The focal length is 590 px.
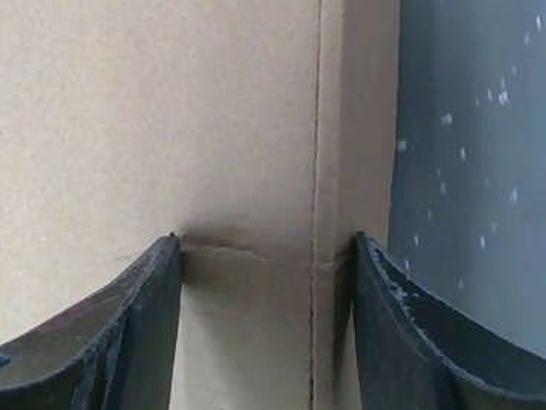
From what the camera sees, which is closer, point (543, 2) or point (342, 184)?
point (342, 184)

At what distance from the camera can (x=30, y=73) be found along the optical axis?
15.9 centimetres

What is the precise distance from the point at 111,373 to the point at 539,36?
0.147m

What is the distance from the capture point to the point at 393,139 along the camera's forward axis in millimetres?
175

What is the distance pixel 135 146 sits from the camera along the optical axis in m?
0.146

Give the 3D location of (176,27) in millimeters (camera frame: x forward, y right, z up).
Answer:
(139, -23, 43)

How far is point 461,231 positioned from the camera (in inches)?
6.95

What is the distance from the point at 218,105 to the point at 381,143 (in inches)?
1.97

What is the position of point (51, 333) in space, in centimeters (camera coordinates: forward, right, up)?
(8.9, -3.3, -1.9)

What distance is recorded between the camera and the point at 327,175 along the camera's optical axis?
0.126m

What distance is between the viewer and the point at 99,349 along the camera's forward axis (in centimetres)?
8.1

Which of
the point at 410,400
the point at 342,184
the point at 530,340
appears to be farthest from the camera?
the point at 530,340

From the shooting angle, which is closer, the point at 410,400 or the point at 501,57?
the point at 410,400

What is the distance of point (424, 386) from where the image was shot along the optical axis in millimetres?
79

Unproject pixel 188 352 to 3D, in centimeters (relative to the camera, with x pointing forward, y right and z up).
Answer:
(14.2, -2.0, -3.5)

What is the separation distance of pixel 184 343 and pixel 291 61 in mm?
71

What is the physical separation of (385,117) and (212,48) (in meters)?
0.056

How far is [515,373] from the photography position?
0.233 ft

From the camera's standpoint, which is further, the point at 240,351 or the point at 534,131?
the point at 534,131

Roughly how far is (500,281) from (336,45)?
0.303 feet

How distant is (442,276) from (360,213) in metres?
0.050

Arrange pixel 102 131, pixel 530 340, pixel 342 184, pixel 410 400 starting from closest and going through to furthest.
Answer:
pixel 410 400
pixel 342 184
pixel 102 131
pixel 530 340

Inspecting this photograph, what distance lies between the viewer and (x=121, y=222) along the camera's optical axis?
0.149m
